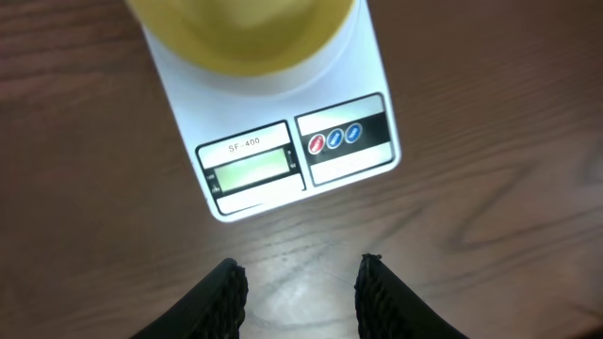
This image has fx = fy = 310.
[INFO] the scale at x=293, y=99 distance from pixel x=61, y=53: 16.7 centimeters
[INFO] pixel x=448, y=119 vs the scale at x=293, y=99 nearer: the scale at x=293, y=99
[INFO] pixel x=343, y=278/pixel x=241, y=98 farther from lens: pixel x=343, y=278
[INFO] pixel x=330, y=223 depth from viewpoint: 25.6 centimeters
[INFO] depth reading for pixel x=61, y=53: 21.4 centimeters
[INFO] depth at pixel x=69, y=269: 23.3 centimeters
